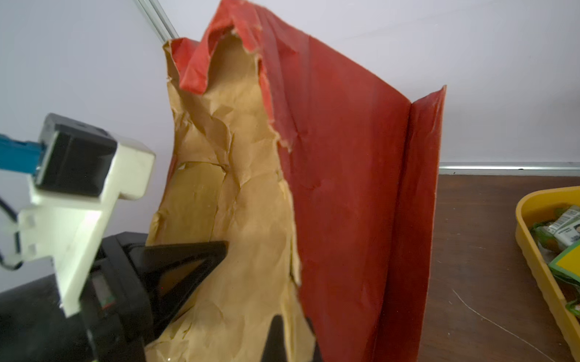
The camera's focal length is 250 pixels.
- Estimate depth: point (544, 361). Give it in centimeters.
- Roughly 32.3 cm from the viewpoint.
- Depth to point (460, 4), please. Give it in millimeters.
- Roughly 358 mm from the viewpoint.
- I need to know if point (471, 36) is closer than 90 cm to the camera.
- yes
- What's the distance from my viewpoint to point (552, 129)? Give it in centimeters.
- 43.6 cm or so.
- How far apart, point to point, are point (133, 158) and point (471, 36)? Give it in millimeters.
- 474 mm or so.
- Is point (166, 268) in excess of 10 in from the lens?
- no
